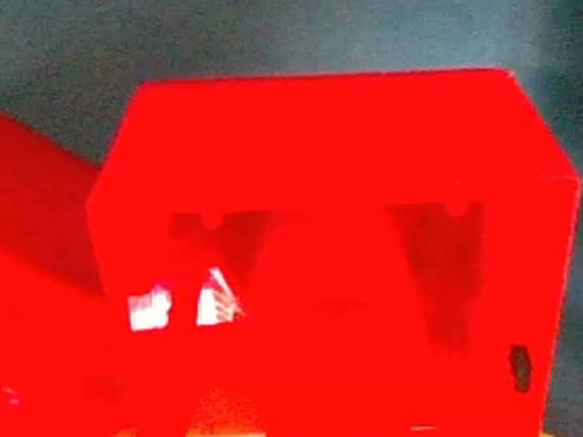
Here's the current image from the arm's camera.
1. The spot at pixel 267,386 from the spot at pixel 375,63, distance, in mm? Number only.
71
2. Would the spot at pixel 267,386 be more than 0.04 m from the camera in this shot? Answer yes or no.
yes
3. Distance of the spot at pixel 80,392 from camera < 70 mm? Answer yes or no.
no
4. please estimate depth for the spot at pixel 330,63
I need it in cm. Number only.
12.0
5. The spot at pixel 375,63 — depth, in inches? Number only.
4.8
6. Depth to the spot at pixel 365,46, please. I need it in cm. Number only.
12.0
